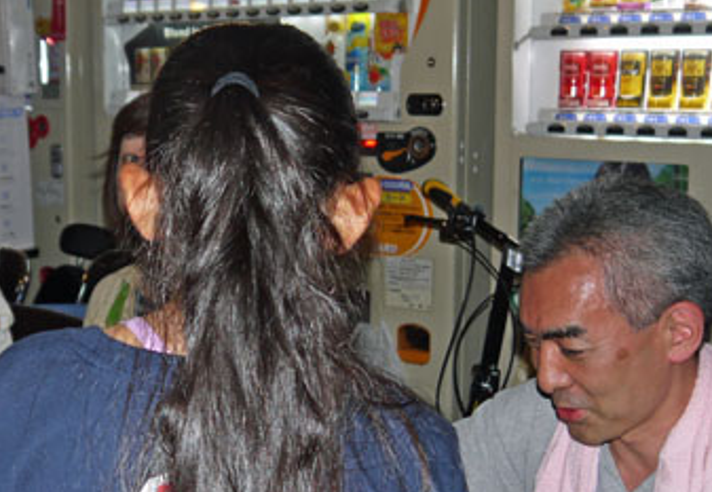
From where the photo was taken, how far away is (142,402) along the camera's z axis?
1014 mm

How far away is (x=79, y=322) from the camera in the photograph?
141 inches

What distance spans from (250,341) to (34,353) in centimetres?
22

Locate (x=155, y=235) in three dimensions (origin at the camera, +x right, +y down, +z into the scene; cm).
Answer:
(-20, -1, 108)

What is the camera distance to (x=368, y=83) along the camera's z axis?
181 inches

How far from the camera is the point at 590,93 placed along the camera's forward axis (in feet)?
14.5

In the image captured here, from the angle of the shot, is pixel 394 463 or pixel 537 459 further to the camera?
pixel 537 459

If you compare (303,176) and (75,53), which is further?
(75,53)

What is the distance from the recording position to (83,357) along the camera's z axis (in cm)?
104

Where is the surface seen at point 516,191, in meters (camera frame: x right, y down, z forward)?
(0.62, -0.21, 4.43)

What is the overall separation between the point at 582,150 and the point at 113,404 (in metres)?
3.44

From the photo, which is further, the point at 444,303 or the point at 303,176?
the point at 444,303

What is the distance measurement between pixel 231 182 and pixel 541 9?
11.9 feet

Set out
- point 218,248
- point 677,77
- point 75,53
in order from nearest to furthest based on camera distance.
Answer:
point 218,248
point 677,77
point 75,53

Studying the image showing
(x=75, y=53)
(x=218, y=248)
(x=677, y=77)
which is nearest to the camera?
(x=218, y=248)

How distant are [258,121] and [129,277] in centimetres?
205

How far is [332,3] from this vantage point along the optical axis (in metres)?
4.55

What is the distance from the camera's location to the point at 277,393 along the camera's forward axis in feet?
3.35

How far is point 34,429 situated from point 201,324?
0.19 m

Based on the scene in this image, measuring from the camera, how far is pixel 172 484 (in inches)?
39.6

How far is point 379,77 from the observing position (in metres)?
4.53

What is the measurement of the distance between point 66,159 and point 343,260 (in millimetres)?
4621

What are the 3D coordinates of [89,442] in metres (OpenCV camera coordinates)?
(-0.25, 0.18, 1.01)
